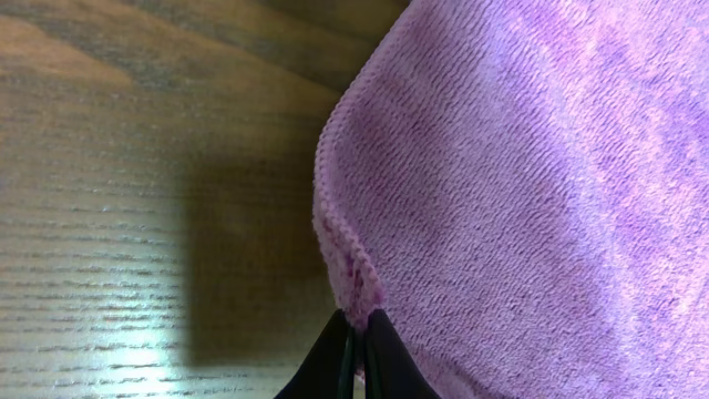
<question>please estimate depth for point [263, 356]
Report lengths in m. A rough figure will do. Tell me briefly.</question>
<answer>I'd estimate 0.11 meters.</answer>
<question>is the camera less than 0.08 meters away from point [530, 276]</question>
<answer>No.</answer>
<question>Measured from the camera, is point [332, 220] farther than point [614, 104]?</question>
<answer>No.</answer>
